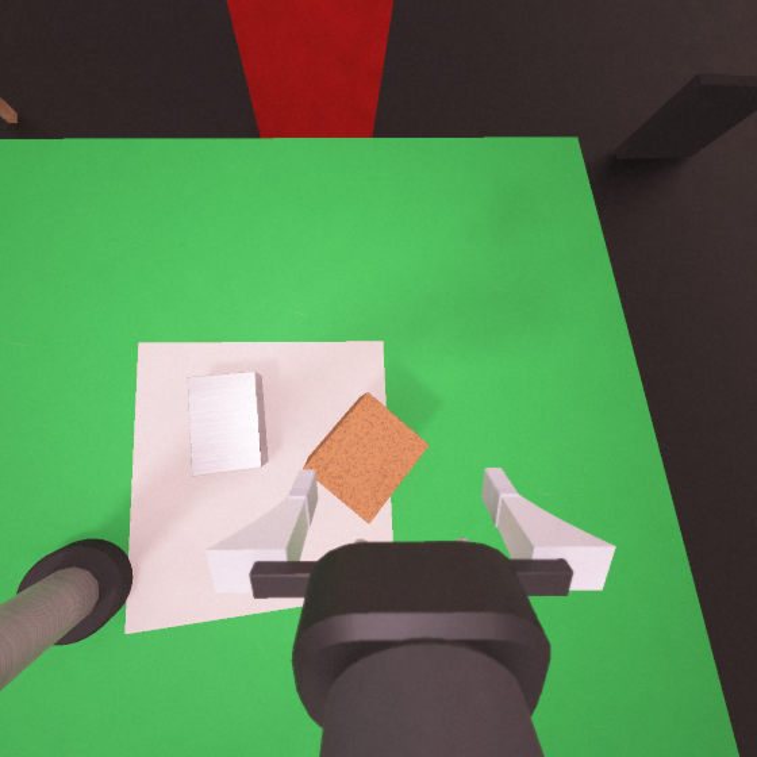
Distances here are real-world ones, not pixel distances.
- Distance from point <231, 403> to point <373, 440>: 6.3 inches
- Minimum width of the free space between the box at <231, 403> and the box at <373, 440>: 1.8 inches
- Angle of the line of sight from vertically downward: 12 deg
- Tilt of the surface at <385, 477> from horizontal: 0 deg
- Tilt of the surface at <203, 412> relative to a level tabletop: 0 deg
